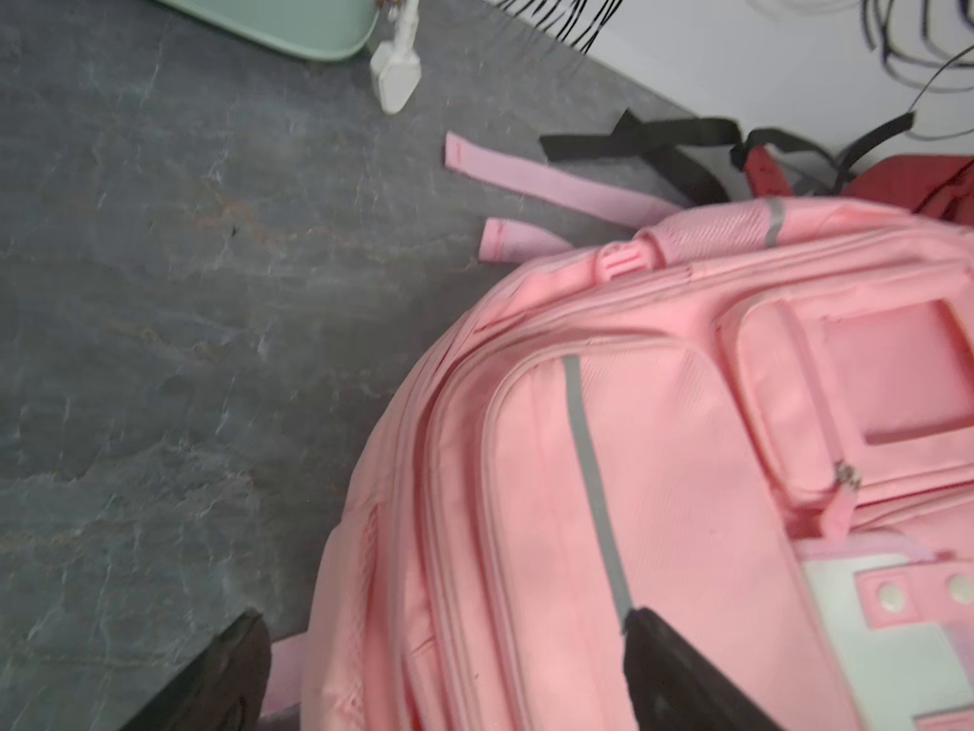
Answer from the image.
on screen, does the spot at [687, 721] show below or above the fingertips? below
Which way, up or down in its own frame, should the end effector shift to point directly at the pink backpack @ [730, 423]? down
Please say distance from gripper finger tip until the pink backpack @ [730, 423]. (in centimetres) roughly 19.1 cm
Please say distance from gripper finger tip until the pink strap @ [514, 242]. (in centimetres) roughly 26.3 cm
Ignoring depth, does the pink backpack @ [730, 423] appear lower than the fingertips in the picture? no
